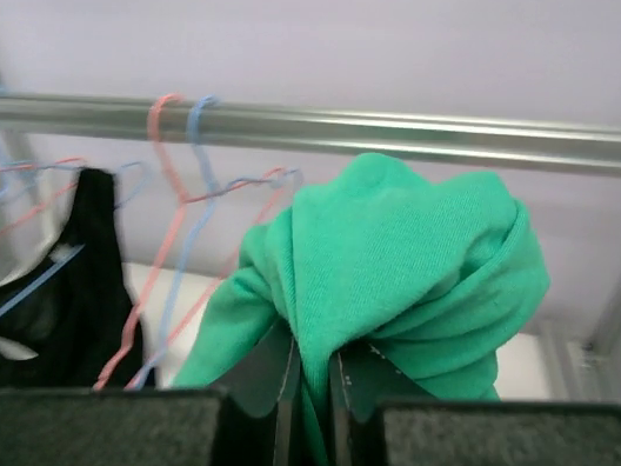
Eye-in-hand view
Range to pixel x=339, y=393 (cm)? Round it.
approximately 7 centimeters

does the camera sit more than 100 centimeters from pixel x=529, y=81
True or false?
false

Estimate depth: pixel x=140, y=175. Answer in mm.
approximately 938 millimeters

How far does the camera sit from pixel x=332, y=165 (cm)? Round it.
approximately 80 centimeters

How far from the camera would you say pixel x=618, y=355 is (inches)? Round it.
approximately 30 inches

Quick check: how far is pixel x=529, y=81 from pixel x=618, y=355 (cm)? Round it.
approximately 50 centimeters

